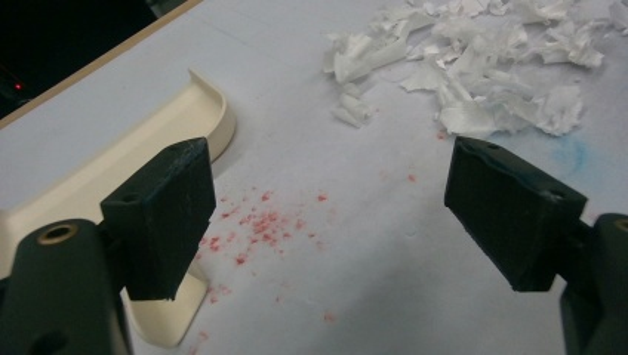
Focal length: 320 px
which of the dustpan at (148, 139) and the scraps at (480, 67) does the camera see from farther away
Looks like the dustpan.
Which object, pixel (533, 224) or pixel (182, 120), has more distance to the camera?
My answer is pixel (182, 120).
How far does the camera sit from pixel (299, 51)?
The depth is 25.5 centimetres.
What distance separates pixel (378, 309) from the camera?
That's 12.6 centimetres.
Estimate depth: pixel (274, 258).
That's 15.3 centimetres.
Based on this photo, what's the distance between the scraps at (480, 67) and the dustpan at (148, 139)?
My estimate is 22.8 centimetres.
Let me know whether pixel (268, 256) is farther from the camera than 30 centimetres. Reply YES or NO.
NO.
What's the camera's distance to pixel (322, 266)?
Close to 14.4 centimetres.
